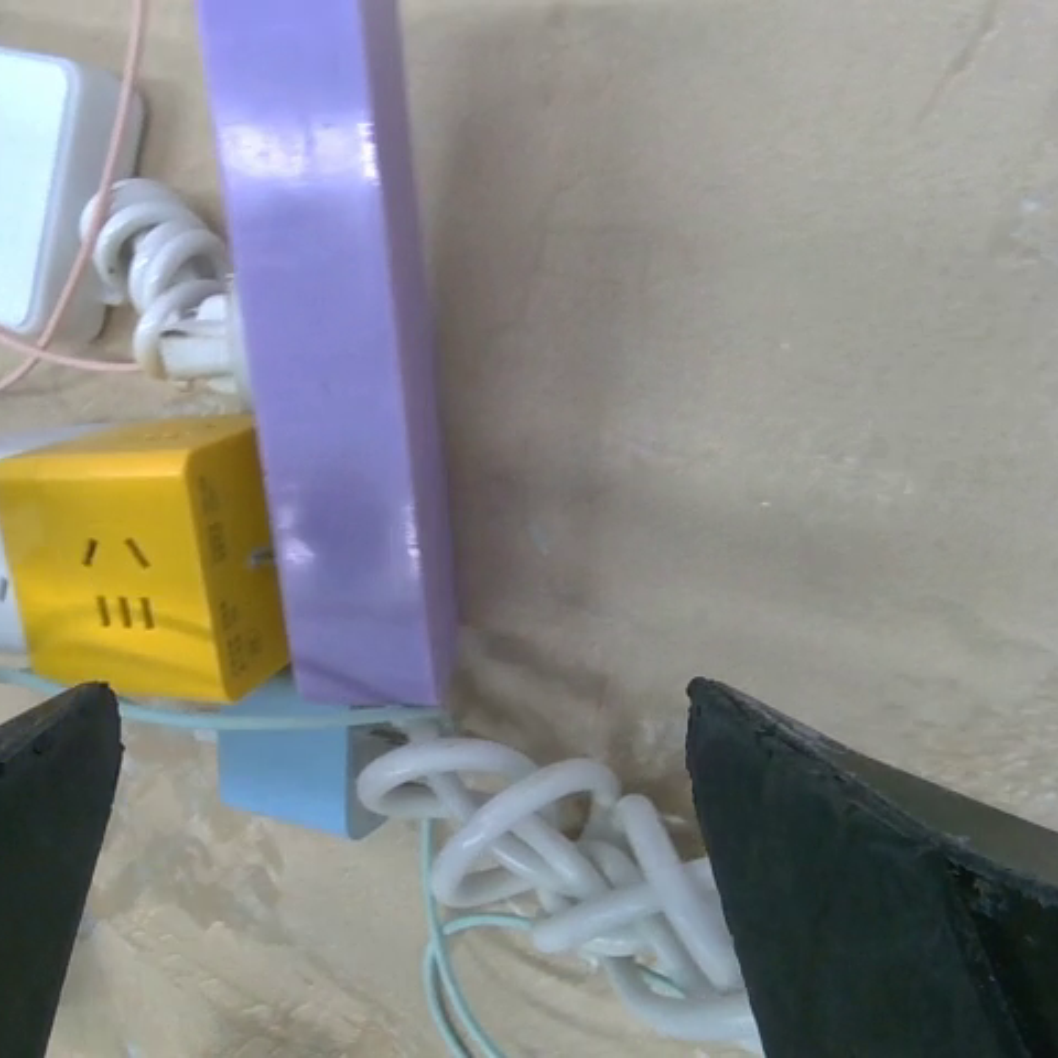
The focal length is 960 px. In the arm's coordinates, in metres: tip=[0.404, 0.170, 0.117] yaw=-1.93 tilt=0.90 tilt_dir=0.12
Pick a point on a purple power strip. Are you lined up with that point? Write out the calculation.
Purple power strip: at (329, 331)
Where the gripper would land if it went straight down: (604, 632)
Error right in the image ≈ -0.032 m
Error up in the image ≈ 0.065 m
Image right, in the arm's axes = (cos(yaw), sin(yaw)) = (cos(-1.93), sin(-1.93)) = (-0.352, -0.936)
Image up, in the arm's axes = (-sin(yaw), cos(yaw)) = (0.936, -0.352)
Move = error right × image right + error up × image up = -0.032 × (-0.352, -0.936) + 0.065 × (0.936, -0.352) = (0.072, 0.007) m
Target = tip + move = (0.404, 0.170) + (0.072, 0.007) = (0.476, 0.177) m
Distance to move = √(0.072² + 0.007²) = 0.072 m
Lined up (within 0.02 m)? 0.072 ≥ 0.02, so no
